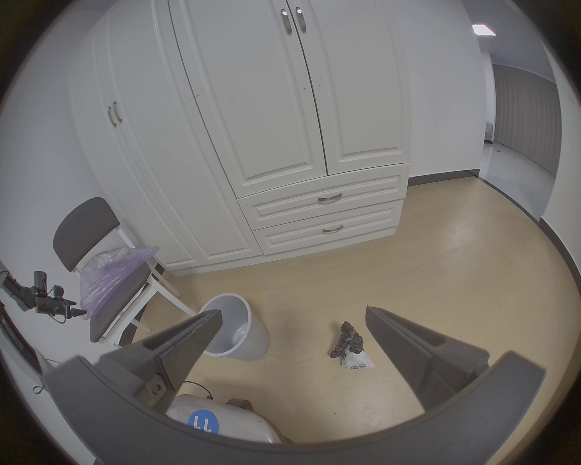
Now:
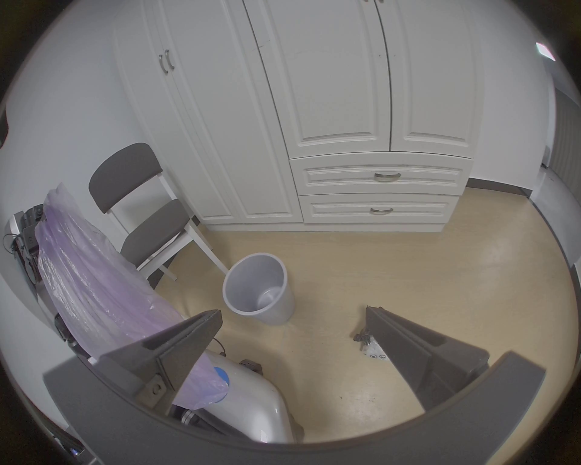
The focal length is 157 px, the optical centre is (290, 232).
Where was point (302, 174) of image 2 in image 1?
[251, 211]
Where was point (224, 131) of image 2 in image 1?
[173, 179]
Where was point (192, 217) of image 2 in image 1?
[155, 266]
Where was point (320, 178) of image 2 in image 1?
[268, 211]
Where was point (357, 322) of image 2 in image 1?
[331, 339]
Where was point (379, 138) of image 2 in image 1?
[316, 166]
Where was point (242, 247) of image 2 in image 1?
[209, 288]
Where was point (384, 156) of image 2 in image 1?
[323, 180]
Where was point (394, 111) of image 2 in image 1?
[324, 138]
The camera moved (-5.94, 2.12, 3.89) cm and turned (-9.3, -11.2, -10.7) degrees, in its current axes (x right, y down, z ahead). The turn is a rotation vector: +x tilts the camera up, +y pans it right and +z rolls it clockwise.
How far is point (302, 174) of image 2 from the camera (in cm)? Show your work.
Same point in image 1: (251, 211)
Lens distortion: small
Corrected for the turn = (251, 211) rotated by (9.3, 11.2, 10.7) degrees = (288, 181)
Shift in x = 288 - 302 = -14 px
Pixels from centre = 288 - 290 = -2 px
Depth = (focal length * move right - pixels from centre * move ahead) / shift = (157 * (-5.94) - (-2) * 3.89) / (-14) = (-932.58 - (-7.78)) / (-14) = -924.8 / (-14) = 66.1 cm
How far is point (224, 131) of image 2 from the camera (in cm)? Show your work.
Same point in image 1: (173, 179)
Lens distortion: too large to triangulate
Estimated depth ~ 56.8 cm
